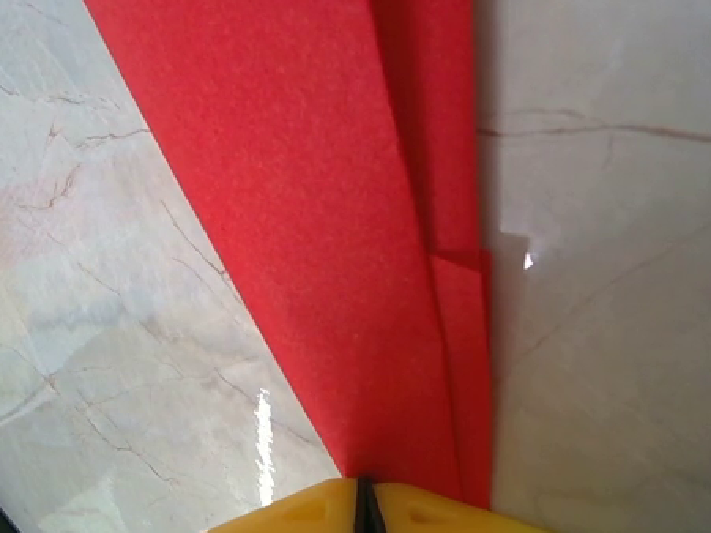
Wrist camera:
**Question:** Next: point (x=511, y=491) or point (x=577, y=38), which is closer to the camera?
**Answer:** point (x=577, y=38)

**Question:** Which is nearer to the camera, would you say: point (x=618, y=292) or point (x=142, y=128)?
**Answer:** point (x=618, y=292)

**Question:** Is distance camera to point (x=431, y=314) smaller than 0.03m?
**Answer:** No

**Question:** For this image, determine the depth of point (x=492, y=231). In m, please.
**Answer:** 0.062

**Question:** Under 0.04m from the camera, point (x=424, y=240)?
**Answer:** No

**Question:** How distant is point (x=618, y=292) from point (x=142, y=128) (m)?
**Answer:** 0.074

